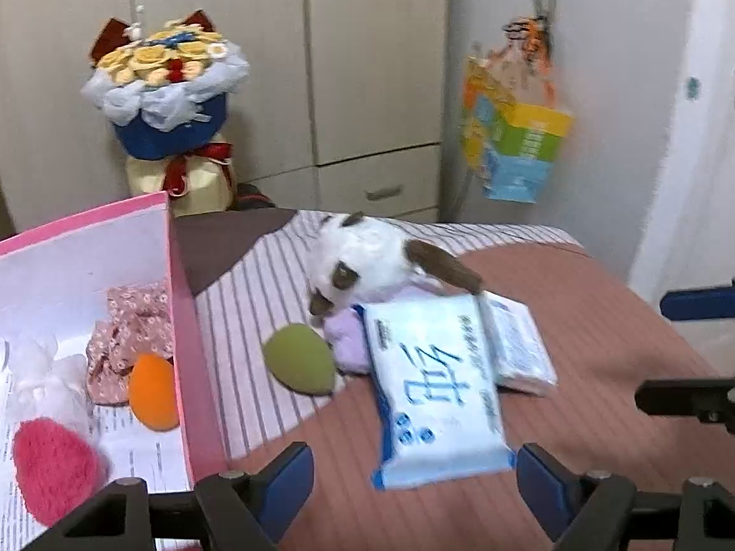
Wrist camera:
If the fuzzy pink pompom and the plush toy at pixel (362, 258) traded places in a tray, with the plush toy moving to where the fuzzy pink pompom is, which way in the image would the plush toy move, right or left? left
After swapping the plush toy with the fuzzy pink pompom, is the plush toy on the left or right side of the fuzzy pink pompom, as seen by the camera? left
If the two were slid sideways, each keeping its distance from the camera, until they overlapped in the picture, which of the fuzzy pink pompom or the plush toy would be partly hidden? the plush toy
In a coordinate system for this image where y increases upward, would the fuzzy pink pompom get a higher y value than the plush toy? no
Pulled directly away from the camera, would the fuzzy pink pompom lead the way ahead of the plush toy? no
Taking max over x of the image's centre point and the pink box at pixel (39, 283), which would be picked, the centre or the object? the centre
